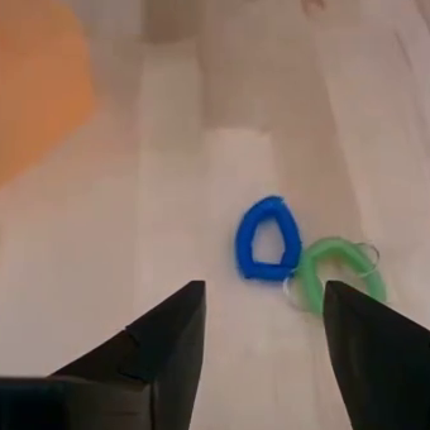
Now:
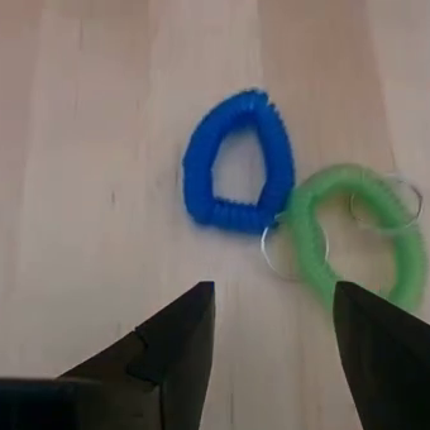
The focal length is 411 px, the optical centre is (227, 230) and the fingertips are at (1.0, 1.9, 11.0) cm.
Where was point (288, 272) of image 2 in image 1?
[302, 305]
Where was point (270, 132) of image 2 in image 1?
[284, 219]
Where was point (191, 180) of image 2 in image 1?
[239, 252]
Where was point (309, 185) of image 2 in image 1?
[310, 250]
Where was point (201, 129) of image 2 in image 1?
[243, 222]
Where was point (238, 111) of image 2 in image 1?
[264, 209]
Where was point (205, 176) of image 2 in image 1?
[247, 249]
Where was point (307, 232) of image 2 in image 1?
[312, 278]
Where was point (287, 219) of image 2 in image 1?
[299, 271]
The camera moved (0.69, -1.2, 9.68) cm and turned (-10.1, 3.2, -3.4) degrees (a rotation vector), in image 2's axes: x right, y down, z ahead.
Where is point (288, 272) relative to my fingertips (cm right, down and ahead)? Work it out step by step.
Match in image 1: (302, 305)
Lens distortion: small
Without the rotation = (302, 305) rotated by (10.1, -3.2, 3.4) degrees = (275, 235)
Shift in y = 235 − 272 = -37 px
Pixels from centre = 235 − 230 = 5 px
Depth = (focal length × move down − pixels from centre × move ahead) / shift = (411 × (-1.2) − 5 × 9.68) / (-37) = (-493.2 − 48.4) / (-37) = -541.6 / (-37) = 14.6 cm
Right of the camera = (x − centre x) × depth / focal length = (288 − 227) × 14.6 / 411 = 2.2 cm
Down from the camera = (y − centre y) × depth / focal length = (272 − 230) × 14.6 / 411 = 1.5 cm
From the fingertips = (right, down, depth) − fingertips = (2.2, 1.5, 14.6) − (1.0, 1.9, 11.0) = (1.2, -0.4, 3.6) cm
Between the fingers? no
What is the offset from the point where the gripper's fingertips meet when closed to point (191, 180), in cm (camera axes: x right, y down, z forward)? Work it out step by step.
Match in image 1: (239, 252)
Lens distortion: small
Without the rotation = (239, 252) rotated by (10.1, -3.2, 3.4) degrees = (217, 179)
Shift in x = 217 − 191 = 26 px
Pixels from centre = 217 − 227 = -10 px
Depth = (focal length × move right − pixels from centre × move ahead) / shift = (411 × 0.69 − (-10) × 9.68) / 26 = (283.59 − (-96.8)) / 26 = 380.39 / 26 = 14.6 cm
Right of the camera = (x − centre x) × depth / focal length = (191 − 227) × 14.6 / 411 = -1.3 cm
Down from the camera = (y − centre y) × depth / focal length = (180 − 230) × 14.6 / 411 = -1.8 cm
From the fingertips = (right, down, depth) − fingertips = (-1.3, -1.8, 14.6) − (1.0, 1.9, 11.0) = (-2.3, -3.7, 3.6) cm
Between the fingers? no
